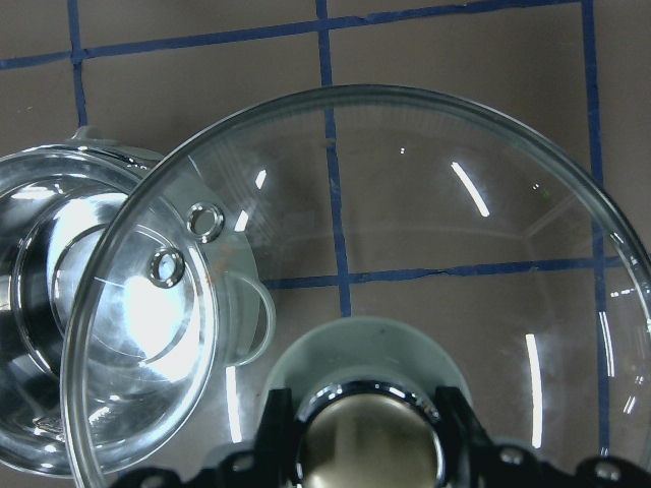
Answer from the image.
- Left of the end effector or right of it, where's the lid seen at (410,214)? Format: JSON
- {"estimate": "right"}
